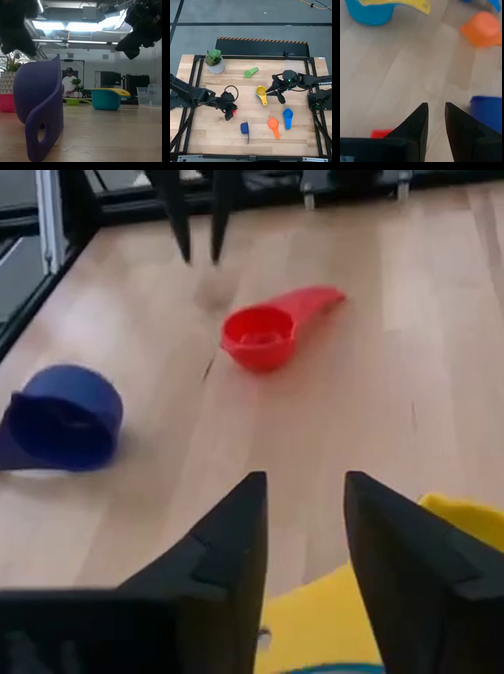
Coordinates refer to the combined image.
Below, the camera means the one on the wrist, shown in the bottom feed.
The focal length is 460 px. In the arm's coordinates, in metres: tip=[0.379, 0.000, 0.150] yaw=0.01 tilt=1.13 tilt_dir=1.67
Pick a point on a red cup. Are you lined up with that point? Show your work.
Red cup: pixel (258, 335)
Spot straight below the gripper: (341, 643)
Error right in the picture ~ -0.043 m
Error up in the picture ~ 0.254 m
Picture right, in the arm's axes = (cos(yaw), sin(yaw)) = (cos(0.01), sin(0.01)) = (1.000, 0.010)
Picture up, in the arm's axes = (-sin(yaw), cos(yaw)) = (-0.010, 1.000)
Move = error right * picture right + error up * picture up = -0.043 * (1.000, 0.010) + 0.254 * (-0.010, 1.000) = (-0.046, 0.254) m
Goal = tip + move = (0.379, 0.000) + (-0.046, 0.254) = (0.333, 0.254) m
Length of the move = sqrt((-0.046)**2 + 0.254**2) = 0.258 m
Lined up (within 0.02 m)? 0.258 >= 0.02, so no
